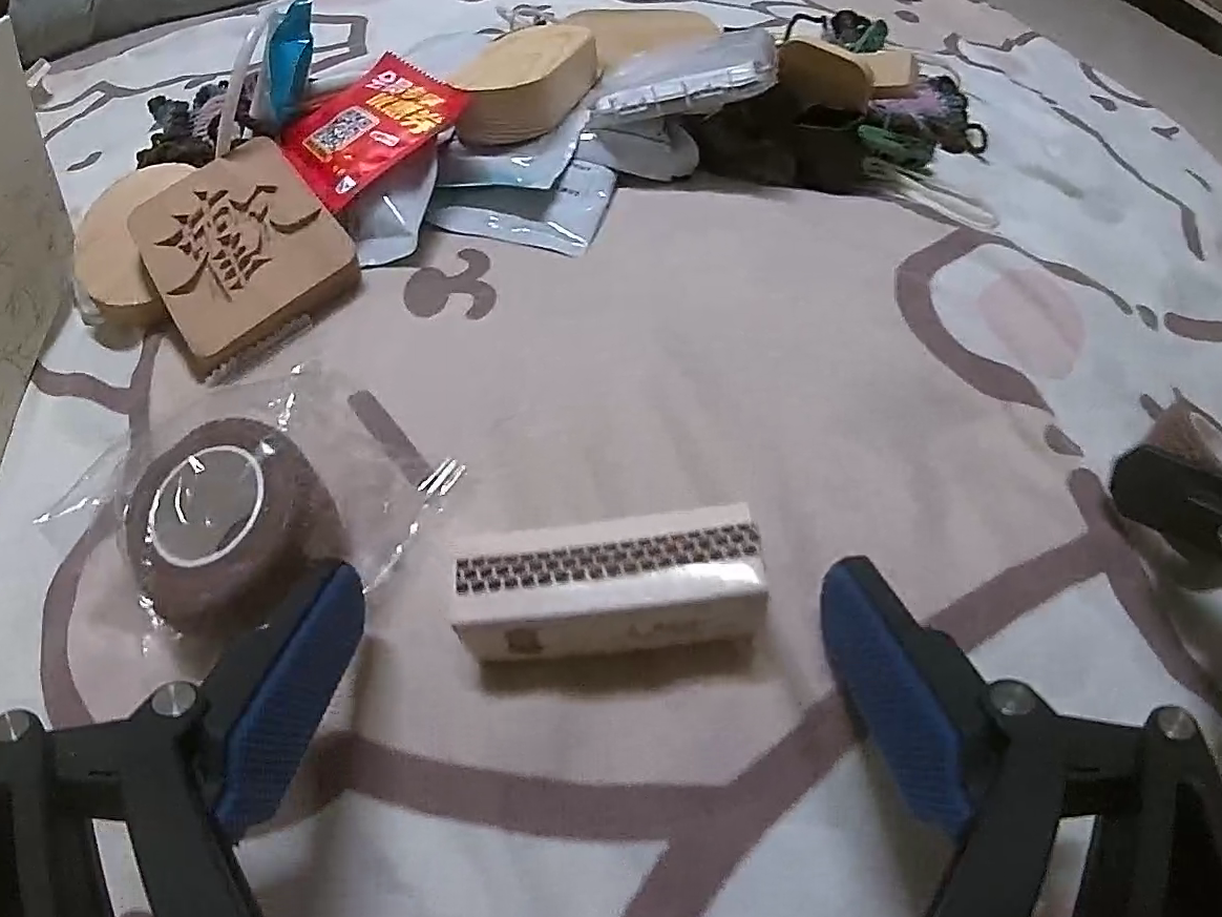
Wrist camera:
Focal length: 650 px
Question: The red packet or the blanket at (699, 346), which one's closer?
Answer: the blanket

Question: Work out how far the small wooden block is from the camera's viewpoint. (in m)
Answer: ~0.104m

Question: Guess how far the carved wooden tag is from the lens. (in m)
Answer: ~0.187m

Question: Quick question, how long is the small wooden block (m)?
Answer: ~0.055m

